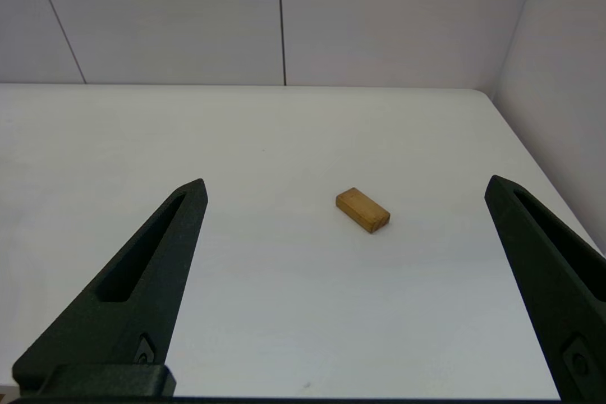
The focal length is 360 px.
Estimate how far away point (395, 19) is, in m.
0.588
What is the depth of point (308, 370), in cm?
27.3
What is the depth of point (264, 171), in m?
0.478
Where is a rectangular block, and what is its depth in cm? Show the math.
Position in the image: (363, 210)
Endpoints: (341, 193), (383, 226)
Apparent span = sqrt((383 - 341)^2 + (226 - 193)^2) = 53 px
Real span ≈ 6.1 cm
Depth = focal length * real span / apparent span = 360 * 6.1 / 53 = 41.4 cm
